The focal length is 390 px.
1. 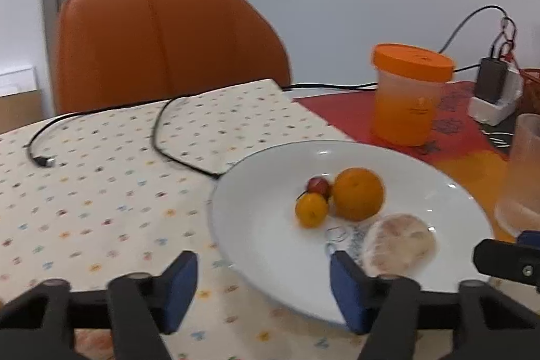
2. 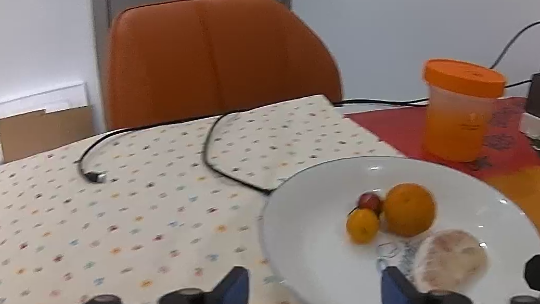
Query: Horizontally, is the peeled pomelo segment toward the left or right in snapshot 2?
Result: right
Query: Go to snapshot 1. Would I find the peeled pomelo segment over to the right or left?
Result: right
